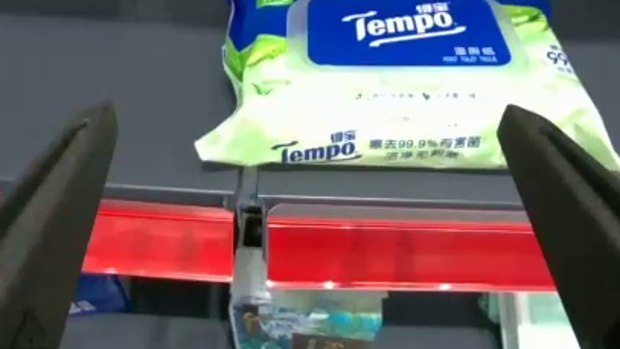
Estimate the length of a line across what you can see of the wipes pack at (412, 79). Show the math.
Physical size ≈ 16.8 cm
Edge pixels: (228, 76), (579, 82)
Apparent size = √((579 - 228)² + (82 - 76)²) = 351 px
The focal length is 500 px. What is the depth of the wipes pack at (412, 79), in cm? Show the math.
Distance from the camera = focal length × physical size / apparent size = 500 × 16.8 / 351 = 23.9 cm
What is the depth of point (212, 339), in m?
0.607
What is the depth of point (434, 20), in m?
0.254
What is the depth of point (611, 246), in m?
0.082
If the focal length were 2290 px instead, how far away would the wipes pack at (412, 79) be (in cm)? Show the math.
Distance from the camera = focal length × physical size / apparent size = 2290 × 16.8 / 351 = 109.6 cm
